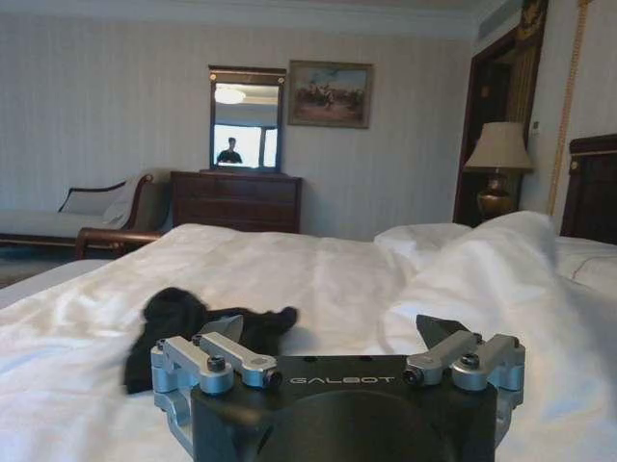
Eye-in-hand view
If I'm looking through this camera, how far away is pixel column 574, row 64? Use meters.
2.19
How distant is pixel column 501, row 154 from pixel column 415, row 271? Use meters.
1.56
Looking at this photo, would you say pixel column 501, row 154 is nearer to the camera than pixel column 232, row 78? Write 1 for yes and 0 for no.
1
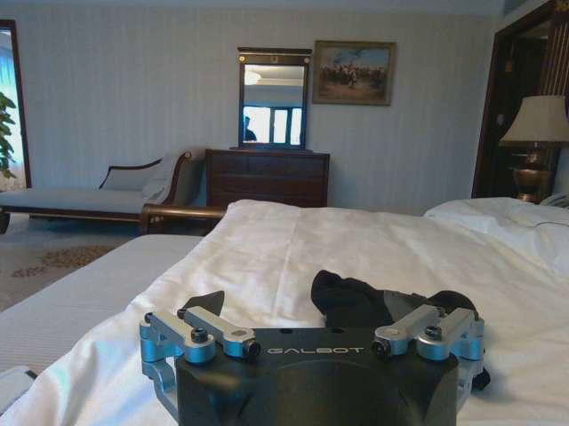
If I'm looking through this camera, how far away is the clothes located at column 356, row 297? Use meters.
0.57
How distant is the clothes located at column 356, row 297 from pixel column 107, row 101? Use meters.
3.98
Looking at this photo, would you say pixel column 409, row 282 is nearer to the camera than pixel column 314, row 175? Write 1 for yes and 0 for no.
1
